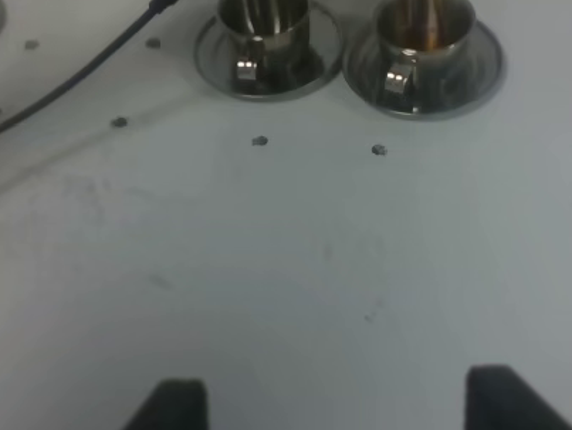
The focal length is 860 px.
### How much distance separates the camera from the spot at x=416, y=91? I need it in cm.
I'd estimate 48.8 cm.

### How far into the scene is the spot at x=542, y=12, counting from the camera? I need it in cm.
It's 54.2 cm away.

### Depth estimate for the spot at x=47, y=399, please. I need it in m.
It's about 0.407 m away.

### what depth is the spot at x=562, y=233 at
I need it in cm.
About 43.5 cm from the camera.

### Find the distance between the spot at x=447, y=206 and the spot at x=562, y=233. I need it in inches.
approx 2.3 in

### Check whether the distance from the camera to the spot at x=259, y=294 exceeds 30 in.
No

